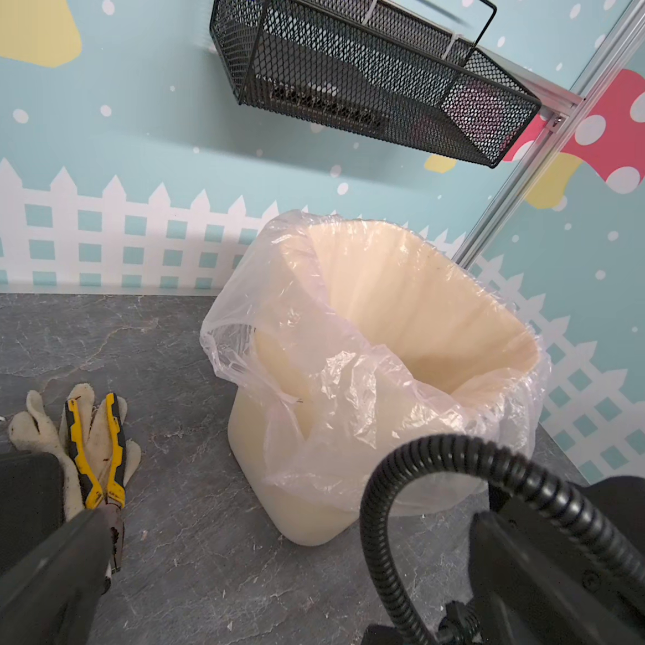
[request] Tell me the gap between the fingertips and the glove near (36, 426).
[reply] ~380 mm
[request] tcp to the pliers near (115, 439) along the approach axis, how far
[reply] ~238 mm
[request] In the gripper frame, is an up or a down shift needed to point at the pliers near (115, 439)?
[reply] down
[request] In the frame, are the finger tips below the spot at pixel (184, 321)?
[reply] yes
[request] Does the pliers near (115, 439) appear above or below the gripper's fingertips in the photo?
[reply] above
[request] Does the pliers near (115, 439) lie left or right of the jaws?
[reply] left
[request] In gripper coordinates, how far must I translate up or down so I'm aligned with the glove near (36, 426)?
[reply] 169 mm down
